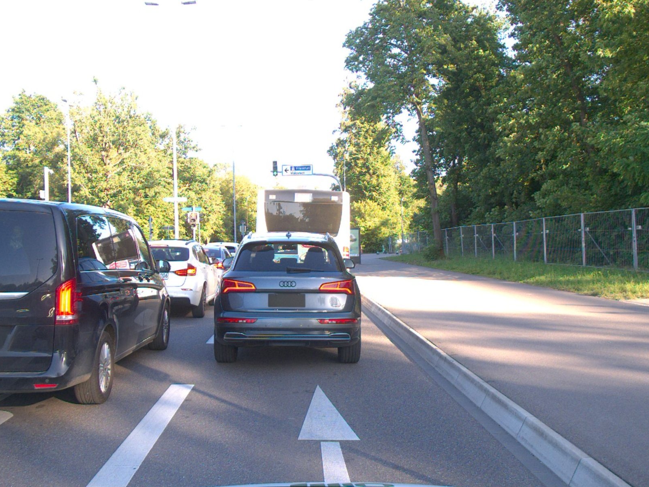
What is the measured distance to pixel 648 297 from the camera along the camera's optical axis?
1401 cm

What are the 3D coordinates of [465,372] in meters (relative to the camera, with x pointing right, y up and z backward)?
(1.55, -1.36, -7.27)

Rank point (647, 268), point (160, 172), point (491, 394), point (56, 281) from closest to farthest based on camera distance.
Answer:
point (56, 281), point (491, 394), point (647, 268), point (160, 172)

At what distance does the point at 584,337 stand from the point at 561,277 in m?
10.2

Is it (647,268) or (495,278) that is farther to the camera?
(495,278)

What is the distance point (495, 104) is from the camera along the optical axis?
118ft

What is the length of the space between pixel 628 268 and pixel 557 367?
1374cm

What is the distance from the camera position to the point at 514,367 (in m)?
7.19

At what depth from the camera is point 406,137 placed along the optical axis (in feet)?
144

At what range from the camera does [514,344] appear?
345 inches

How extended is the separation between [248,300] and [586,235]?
20.6m

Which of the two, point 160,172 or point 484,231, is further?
point 160,172

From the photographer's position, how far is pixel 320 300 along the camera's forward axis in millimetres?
7683

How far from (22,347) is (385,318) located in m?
8.97

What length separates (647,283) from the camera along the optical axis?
1576 centimetres

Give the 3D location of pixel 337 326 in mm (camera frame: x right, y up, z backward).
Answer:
(151, -914, -7636)

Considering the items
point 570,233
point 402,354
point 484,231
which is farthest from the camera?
point 484,231

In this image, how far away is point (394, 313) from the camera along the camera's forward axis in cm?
1280

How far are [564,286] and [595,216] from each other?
9.05 meters

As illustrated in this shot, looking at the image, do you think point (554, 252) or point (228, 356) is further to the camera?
point (554, 252)

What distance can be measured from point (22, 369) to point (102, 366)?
98 cm

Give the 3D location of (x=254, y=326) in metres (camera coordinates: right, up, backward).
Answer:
(-0.81, -0.92, -7.54)

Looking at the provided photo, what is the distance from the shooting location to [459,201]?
2060 inches
